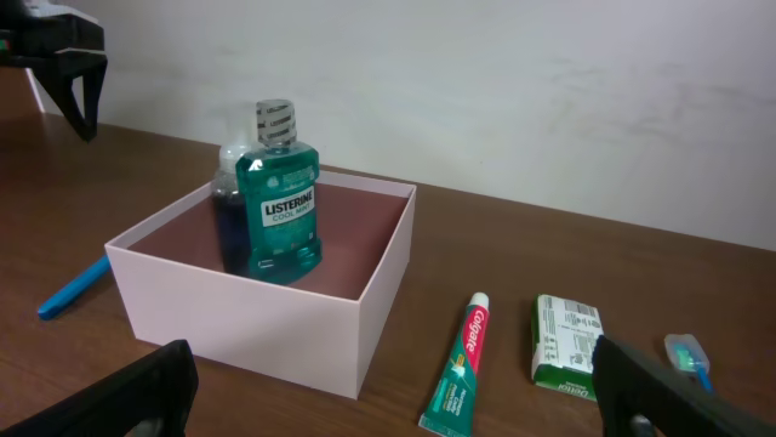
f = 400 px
A person faces the camera. To push the toothpaste tube toward the green mouthwash bottle at pixel (281,208), which way should they slide it, their right or left?

right

Would it be wrong to say the gripper is to the left of the green mouthwash bottle at pixel (281,208) in the wrist camera image?

yes

In the camera view, is neither 'the gripper is left of the toothpaste tube' nor 'the toothpaste tube is right of the gripper' false?

yes

